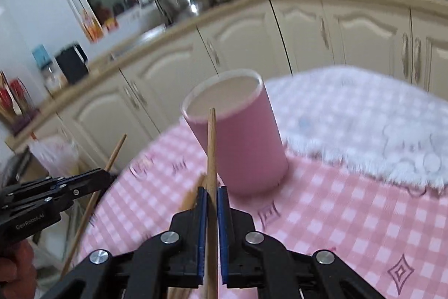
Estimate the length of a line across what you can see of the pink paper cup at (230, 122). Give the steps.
Actual span ~ 13.2 cm
Edge pixels: (215, 76), (255, 193)
Apparent span = sqrt((255 - 215)**2 + (193 - 76)**2) = 124 px
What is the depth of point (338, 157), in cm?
22.5
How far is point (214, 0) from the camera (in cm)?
112.0
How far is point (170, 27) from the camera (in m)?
1.156
